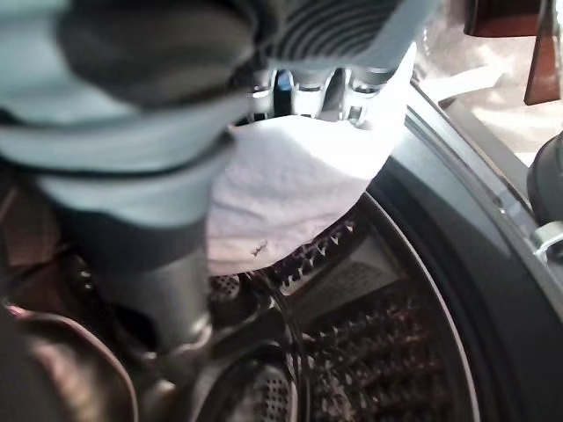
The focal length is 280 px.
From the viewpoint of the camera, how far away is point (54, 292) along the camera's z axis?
12.3 cm

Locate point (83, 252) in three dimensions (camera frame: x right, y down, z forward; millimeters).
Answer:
(-58, 9, 87)

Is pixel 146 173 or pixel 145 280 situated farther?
pixel 145 280

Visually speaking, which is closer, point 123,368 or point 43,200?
point 43,200

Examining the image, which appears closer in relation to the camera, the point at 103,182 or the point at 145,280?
the point at 103,182

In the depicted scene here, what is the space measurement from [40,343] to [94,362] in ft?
0.073

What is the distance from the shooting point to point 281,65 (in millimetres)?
71

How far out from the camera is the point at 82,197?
2.69 inches

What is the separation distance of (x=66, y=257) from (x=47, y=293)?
0.66 inches

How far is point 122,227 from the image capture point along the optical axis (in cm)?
7.7

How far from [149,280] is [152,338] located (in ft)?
0.137

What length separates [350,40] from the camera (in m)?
0.065

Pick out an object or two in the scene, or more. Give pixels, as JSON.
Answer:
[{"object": "cloth", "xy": [289, 185]}, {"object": "drum", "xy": [370, 351]}]

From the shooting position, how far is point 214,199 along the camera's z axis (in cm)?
12.8

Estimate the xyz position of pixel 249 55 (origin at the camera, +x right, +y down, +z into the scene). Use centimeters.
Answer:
(-0.4, -3.6, 6.0)

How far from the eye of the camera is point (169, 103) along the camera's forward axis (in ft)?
0.179

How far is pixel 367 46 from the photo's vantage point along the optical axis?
68 millimetres
